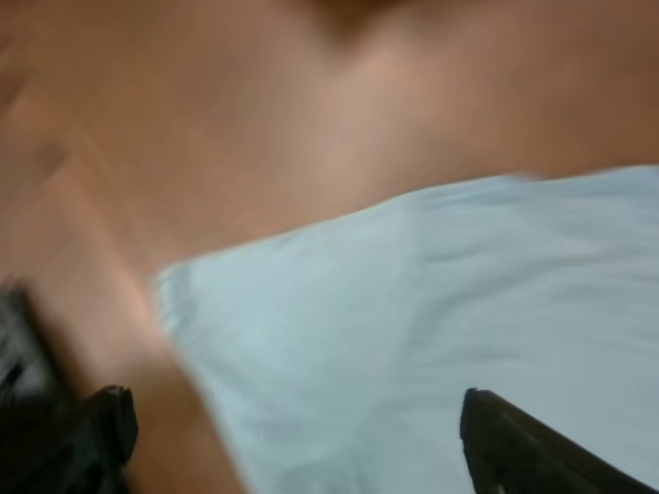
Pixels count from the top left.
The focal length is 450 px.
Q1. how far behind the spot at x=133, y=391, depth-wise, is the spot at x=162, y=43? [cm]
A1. about 6.1 cm

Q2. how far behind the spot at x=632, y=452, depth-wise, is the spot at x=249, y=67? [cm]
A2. about 12.6 cm

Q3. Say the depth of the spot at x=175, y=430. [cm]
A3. about 33.4 cm

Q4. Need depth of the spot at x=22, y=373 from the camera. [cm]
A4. about 35.9 cm

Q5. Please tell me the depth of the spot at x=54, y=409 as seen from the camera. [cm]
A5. about 33.7 cm

